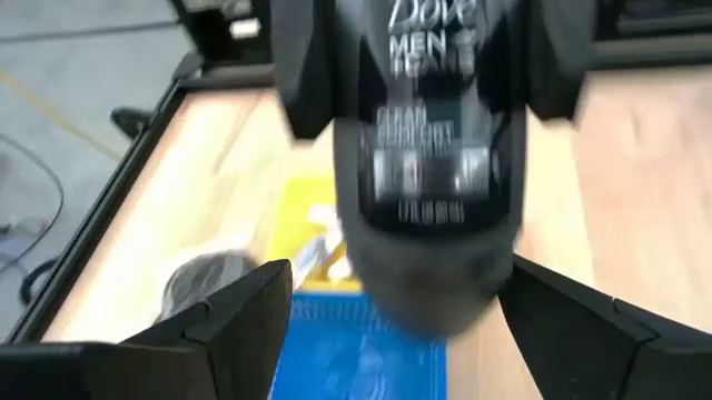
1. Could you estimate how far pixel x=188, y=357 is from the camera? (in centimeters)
approx. 5 cm
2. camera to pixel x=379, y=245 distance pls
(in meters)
approx. 0.08 m
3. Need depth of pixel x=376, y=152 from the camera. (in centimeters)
approx. 7 cm
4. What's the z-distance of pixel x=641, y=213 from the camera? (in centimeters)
approx. 31 cm
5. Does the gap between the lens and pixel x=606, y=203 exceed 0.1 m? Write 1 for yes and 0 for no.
1
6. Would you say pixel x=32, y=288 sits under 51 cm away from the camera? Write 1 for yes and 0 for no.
0
